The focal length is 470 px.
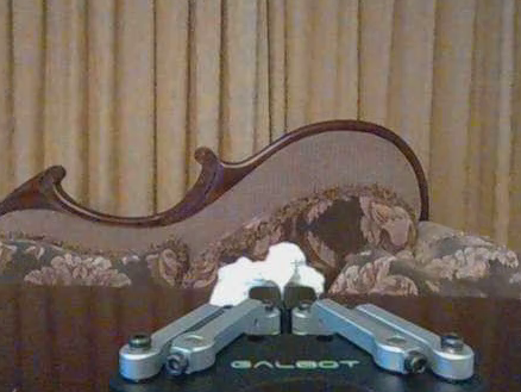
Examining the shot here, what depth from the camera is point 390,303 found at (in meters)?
0.498

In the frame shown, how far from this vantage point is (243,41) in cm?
209.8

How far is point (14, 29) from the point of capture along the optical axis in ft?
7.078

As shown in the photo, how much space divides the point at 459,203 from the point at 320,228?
1110 mm

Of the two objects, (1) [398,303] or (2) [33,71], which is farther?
(2) [33,71]

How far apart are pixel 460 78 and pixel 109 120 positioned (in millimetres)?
1645

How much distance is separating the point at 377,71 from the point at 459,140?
505mm

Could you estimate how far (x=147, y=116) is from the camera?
2.164m

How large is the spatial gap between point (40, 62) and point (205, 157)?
1085mm

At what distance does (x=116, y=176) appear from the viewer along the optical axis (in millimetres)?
2210

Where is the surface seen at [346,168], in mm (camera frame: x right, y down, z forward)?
(299, -96, 1618)

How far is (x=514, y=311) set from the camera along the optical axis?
1.561 ft

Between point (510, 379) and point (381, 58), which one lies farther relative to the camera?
point (381, 58)

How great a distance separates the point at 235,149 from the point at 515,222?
4.484ft

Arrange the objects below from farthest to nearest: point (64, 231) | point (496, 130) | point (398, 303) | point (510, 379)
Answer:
point (496, 130) > point (64, 231) > point (398, 303) > point (510, 379)

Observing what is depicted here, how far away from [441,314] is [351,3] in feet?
6.444

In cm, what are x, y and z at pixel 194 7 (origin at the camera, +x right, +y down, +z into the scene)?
(-30.4, -86.7, 211.9)

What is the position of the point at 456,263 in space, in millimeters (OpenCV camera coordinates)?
(480, 166, 1145)

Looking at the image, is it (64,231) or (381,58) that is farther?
(381,58)

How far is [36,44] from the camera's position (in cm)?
216.2

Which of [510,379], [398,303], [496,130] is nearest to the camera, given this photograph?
[510,379]

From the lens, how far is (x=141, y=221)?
1.709 meters

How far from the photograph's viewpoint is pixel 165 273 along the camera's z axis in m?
1.491
